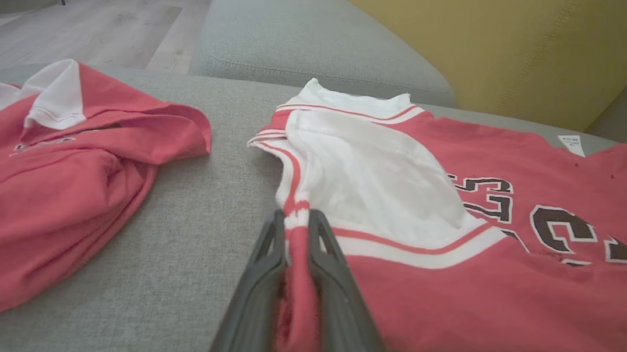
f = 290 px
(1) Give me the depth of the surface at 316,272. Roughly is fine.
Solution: 8 cm.
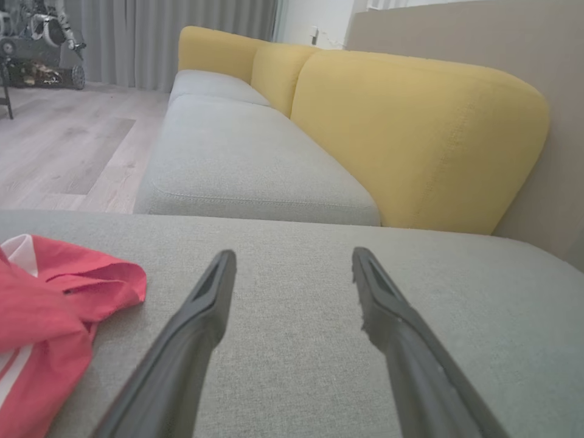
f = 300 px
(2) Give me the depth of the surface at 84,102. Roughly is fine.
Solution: 229 cm.
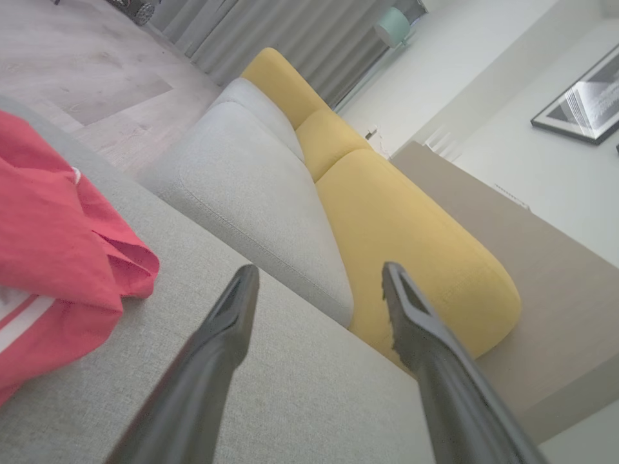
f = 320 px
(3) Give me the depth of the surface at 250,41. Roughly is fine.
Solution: 322 cm.
